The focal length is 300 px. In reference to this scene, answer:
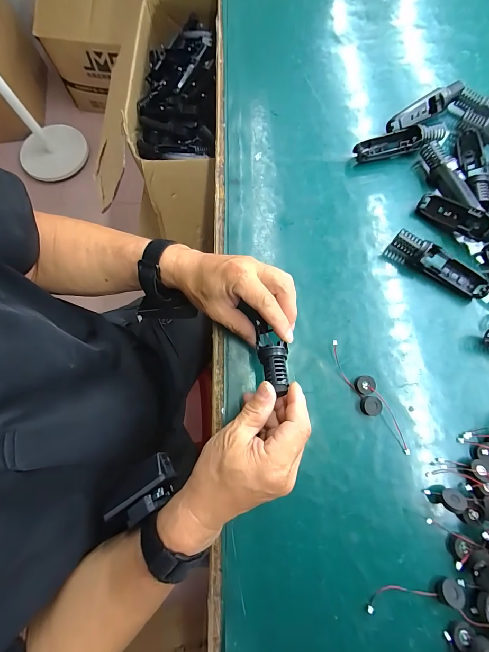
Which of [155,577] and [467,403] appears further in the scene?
[467,403]

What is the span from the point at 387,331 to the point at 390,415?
97 mm

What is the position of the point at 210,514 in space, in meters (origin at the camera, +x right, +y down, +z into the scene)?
(-0.028, 0.155, 0.249)

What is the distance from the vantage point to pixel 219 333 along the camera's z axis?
360mm

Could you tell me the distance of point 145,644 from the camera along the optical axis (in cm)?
70.9

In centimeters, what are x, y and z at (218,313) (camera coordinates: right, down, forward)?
(-2.8, -1.4, 32.1)

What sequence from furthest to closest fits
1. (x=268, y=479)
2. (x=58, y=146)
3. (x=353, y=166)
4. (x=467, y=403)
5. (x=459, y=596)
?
1. (x=58, y=146)
2. (x=353, y=166)
3. (x=467, y=403)
4. (x=459, y=596)
5. (x=268, y=479)

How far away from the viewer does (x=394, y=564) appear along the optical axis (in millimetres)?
296

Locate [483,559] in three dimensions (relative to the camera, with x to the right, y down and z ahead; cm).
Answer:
(22.5, 22.0, 28.3)

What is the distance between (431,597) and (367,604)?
6.1cm

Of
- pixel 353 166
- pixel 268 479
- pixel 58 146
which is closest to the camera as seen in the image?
pixel 268 479

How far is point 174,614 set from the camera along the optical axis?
757 mm

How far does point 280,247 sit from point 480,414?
0.300 meters

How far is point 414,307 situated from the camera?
37.0 centimetres

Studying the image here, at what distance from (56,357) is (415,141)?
1.688ft

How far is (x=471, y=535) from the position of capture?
0.973 ft

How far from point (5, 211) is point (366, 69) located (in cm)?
54.8

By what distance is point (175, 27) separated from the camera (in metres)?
0.760

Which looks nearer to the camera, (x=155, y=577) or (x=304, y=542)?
(x=155, y=577)

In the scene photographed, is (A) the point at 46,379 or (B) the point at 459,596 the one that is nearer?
(A) the point at 46,379

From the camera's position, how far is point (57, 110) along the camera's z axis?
148.5cm

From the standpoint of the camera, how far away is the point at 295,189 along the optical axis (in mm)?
415

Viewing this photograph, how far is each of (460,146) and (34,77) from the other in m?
1.828
